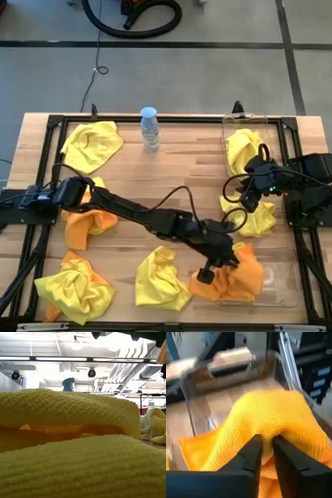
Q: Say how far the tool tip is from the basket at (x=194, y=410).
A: 242 mm, roughly.
